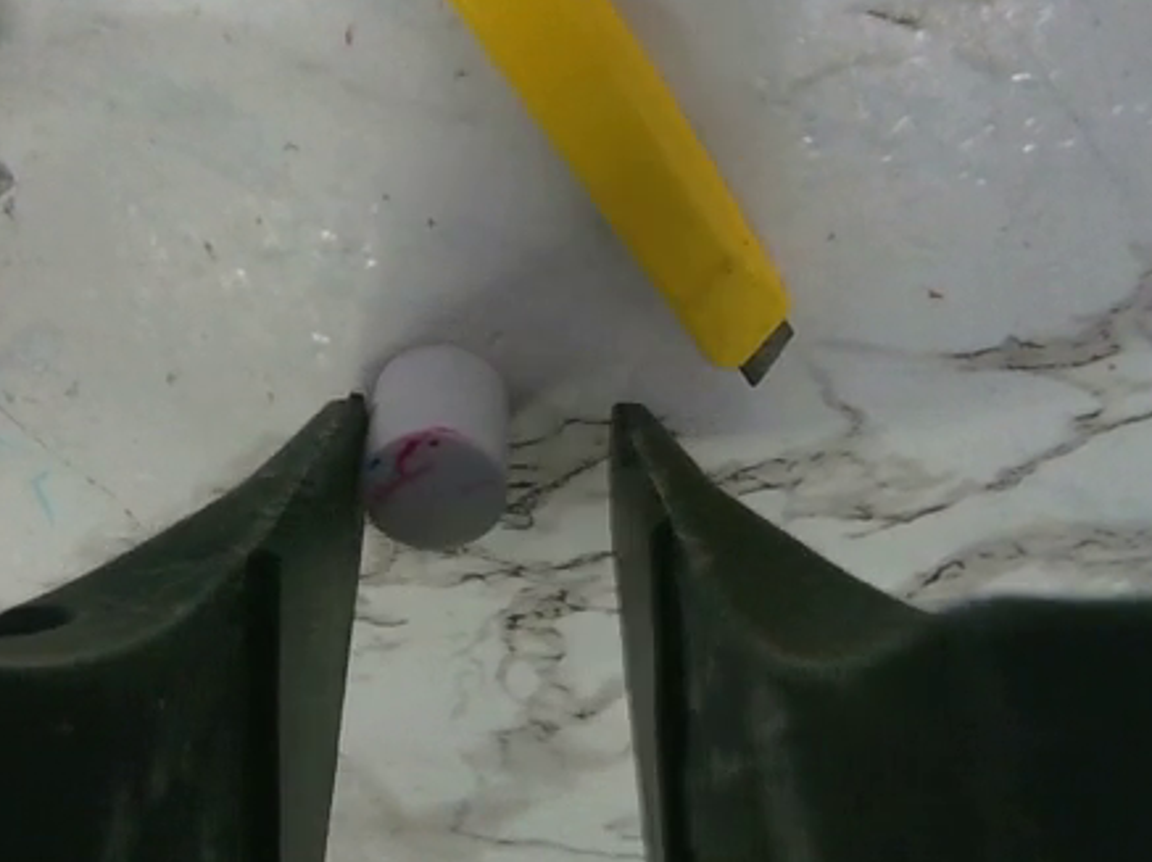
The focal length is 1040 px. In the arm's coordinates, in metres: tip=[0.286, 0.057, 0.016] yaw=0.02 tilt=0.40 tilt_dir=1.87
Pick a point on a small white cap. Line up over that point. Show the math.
Small white cap: pixel (436, 465)
Going straight down, the gripper lands at: (494, 430)
Gap right in the image ~ -0.006 m
Gap up in the image ~ 0.004 m
Image right, in the arm's axes = (cos(yaw), sin(yaw)) = (cos(0.02), sin(0.02)) = (1.000, 0.020)
Image up, in the arm's axes = (-sin(yaw), cos(yaw)) = (-0.020, 1.000)
Move = gap right * image right + gap up * image up = -0.006 * (1.000, 0.020) + 0.004 * (-0.020, 1.000) = (-0.006, 0.004) m
New position = tip + move = (0.286, 0.057) + (-0.006, 0.004) = (0.280, 0.061) m
Distance to move = sqrt((-0.006)**2 + 0.004**2) = 0.007 m
Lined up before moving (within 0.02 m)? 0.007 < 0.02, so yes
